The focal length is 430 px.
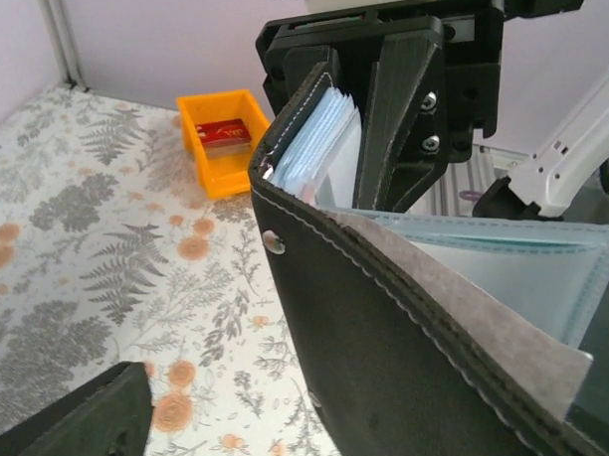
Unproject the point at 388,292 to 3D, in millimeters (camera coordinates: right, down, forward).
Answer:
(14, 11, 71)

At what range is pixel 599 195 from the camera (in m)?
0.75

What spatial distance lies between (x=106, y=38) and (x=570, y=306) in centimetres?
88.1

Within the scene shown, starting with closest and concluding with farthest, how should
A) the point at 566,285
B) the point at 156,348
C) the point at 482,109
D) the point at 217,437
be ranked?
the point at 566,285, the point at 482,109, the point at 217,437, the point at 156,348

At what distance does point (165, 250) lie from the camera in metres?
0.57

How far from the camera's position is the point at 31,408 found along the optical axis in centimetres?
41.7

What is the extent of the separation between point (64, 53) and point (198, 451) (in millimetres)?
752

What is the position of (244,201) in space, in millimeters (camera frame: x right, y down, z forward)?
(-90, -40, 644)

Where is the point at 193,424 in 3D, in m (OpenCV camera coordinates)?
(-0.110, 0.196, 0.425)

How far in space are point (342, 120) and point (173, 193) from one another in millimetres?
542

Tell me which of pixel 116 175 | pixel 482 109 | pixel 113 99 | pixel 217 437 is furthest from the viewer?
pixel 113 99

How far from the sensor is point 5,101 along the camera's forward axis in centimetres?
70.8

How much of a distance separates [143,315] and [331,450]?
0.841ft

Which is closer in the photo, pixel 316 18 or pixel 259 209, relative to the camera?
pixel 259 209

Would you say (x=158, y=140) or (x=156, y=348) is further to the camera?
(x=158, y=140)

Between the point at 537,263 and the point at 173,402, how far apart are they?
425mm

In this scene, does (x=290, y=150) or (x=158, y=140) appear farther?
(x=158, y=140)

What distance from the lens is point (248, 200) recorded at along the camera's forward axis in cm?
64.7

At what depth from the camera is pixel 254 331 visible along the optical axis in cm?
50.3

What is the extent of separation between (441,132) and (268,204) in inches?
4.33

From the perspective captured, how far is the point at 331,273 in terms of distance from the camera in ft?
0.28

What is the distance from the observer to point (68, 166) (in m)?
0.65

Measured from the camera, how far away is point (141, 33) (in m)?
0.76
